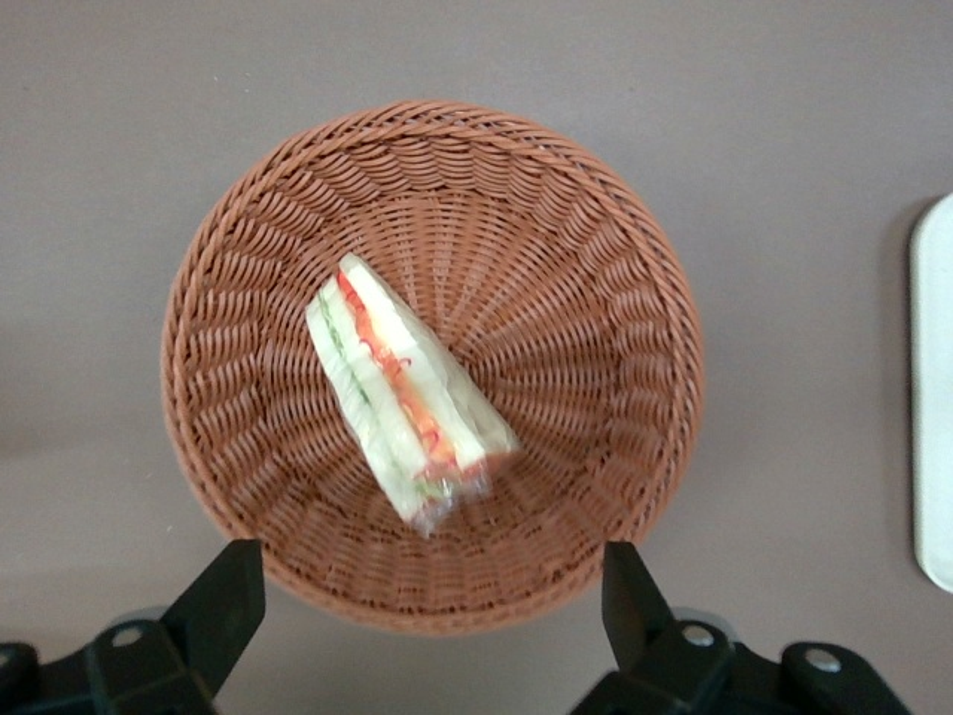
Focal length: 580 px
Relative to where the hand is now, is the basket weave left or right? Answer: right
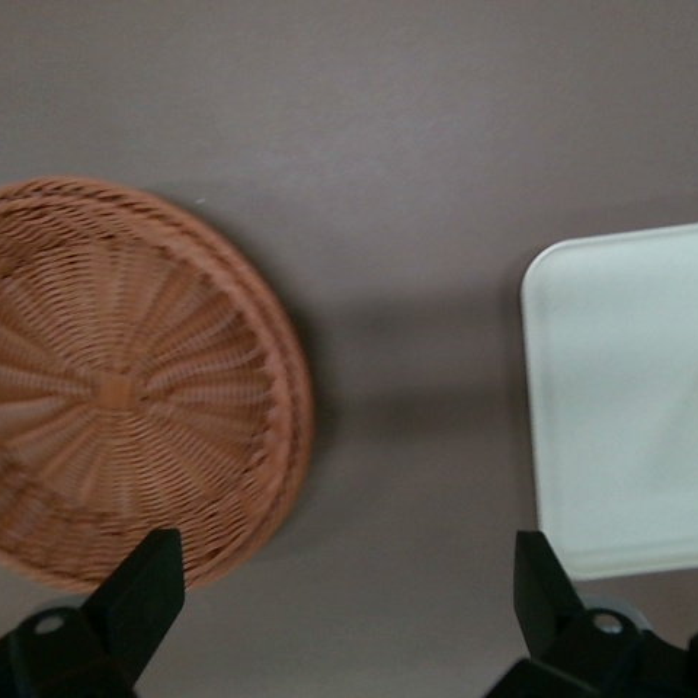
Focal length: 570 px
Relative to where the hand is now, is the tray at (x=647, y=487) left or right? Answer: right
